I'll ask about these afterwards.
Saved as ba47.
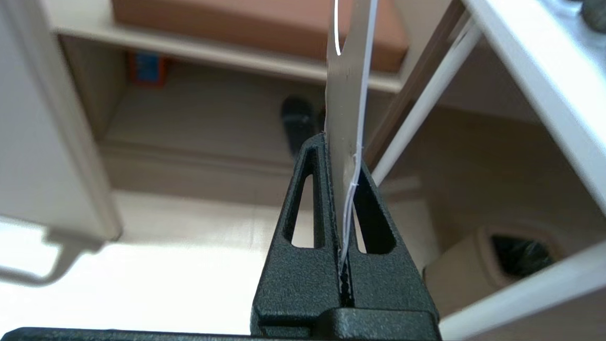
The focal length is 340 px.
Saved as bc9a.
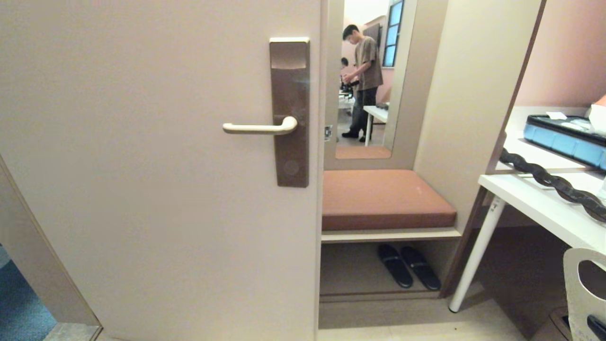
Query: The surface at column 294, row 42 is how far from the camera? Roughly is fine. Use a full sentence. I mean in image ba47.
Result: Seen from the camera, the surface at column 294, row 42 lies at a depth of 818mm.
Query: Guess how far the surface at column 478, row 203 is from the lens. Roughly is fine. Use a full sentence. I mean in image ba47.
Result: Measured from the camera, the surface at column 478, row 203 is 1309mm away.
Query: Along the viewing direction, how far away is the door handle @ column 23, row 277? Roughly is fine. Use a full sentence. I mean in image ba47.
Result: The camera is separated from the door handle @ column 23, row 277 by 807mm.
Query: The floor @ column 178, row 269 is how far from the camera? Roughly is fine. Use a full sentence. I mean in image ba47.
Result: Looking through the camera, the floor @ column 178, row 269 is about 906mm away.
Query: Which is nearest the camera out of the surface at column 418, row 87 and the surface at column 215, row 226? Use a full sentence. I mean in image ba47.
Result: Of the surface at column 418, row 87 and the surface at column 215, row 226, the shallower in depth is the surface at column 418, row 87.
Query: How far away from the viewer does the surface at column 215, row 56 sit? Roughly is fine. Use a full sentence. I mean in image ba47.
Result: The z-distance from the camera to the surface at column 215, row 56 is 785mm.
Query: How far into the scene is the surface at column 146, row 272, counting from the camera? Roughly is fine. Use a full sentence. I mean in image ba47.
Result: The distance between the lens and the surface at column 146, row 272 is 881mm.
